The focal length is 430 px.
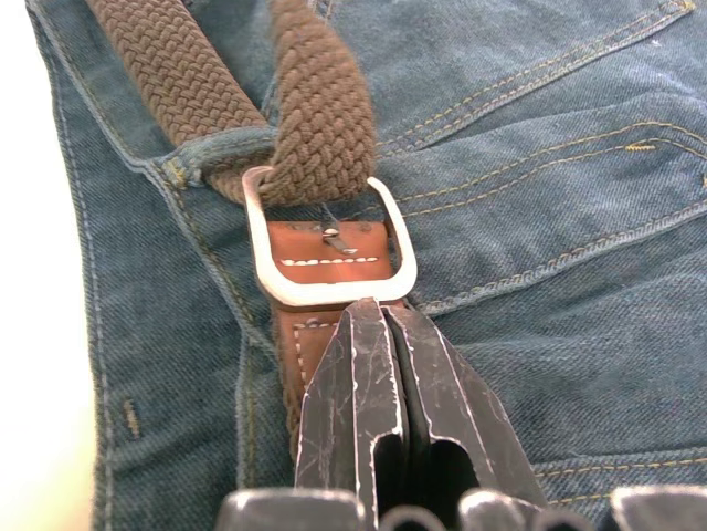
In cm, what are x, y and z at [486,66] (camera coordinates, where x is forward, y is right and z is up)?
(17.9, 5.5, 8.2)

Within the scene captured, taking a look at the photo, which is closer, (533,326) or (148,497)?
(148,497)

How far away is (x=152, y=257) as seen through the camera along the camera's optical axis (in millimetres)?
132

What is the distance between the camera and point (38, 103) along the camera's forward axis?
17.0 cm

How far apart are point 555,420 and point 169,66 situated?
166mm

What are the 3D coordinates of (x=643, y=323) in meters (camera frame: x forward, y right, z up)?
(0.125, 0.084, -0.017)

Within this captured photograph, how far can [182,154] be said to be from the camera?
0.135 metres

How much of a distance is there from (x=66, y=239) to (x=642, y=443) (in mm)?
178

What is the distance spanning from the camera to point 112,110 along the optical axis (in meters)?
0.166

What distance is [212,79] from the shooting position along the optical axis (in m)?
0.150

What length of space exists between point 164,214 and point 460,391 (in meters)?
0.112

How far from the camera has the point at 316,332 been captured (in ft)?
0.329

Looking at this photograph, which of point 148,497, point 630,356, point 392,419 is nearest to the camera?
point 392,419

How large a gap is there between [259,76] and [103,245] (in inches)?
3.31

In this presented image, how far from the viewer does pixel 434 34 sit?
0.188 meters

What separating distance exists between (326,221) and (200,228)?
39 millimetres

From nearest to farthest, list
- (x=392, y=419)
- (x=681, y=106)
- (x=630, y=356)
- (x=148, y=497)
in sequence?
(x=392, y=419)
(x=148, y=497)
(x=630, y=356)
(x=681, y=106)

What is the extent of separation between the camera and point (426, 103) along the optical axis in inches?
6.66

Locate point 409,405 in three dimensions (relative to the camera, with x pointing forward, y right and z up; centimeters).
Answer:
(6.5, 0.8, -2.1)

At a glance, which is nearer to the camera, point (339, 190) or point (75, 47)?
point (339, 190)

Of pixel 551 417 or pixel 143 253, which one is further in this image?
pixel 143 253

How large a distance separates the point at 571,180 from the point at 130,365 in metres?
0.149

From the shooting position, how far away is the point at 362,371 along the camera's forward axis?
68 millimetres
